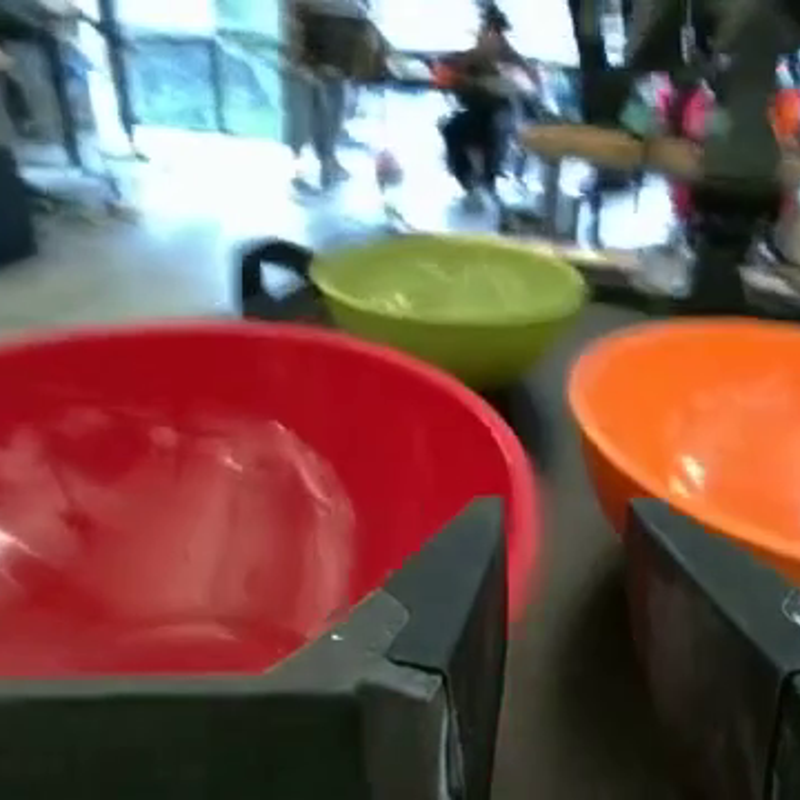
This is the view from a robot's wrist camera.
forward reach from the fingertips to the red bowl located at <114, 512>: 17.5 centimeters
the red bowl located at <114, 512> lateral offset from the gripper axis: 17.5 centimeters to the left
